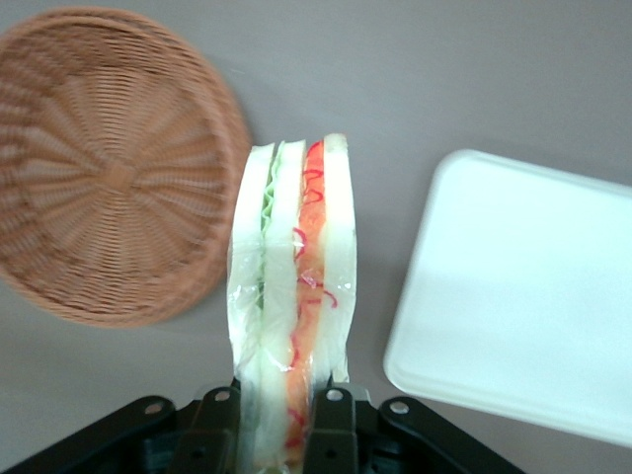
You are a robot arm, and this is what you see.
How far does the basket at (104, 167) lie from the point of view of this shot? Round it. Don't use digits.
Thirty-nine centimetres.
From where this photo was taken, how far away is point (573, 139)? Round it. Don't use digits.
Thirty-eight centimetres.
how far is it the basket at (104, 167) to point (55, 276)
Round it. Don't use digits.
Twelve centimetres.
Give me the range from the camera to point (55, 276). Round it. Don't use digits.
Thirty-nine centimetres.
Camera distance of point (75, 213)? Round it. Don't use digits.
Forty centimetres.
